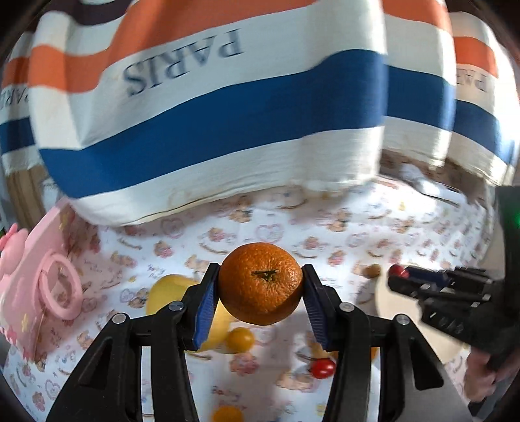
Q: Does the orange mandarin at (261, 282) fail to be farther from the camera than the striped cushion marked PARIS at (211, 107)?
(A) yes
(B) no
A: (A)
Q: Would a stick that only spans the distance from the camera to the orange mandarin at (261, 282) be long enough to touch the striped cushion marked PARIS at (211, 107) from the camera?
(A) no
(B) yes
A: (A)
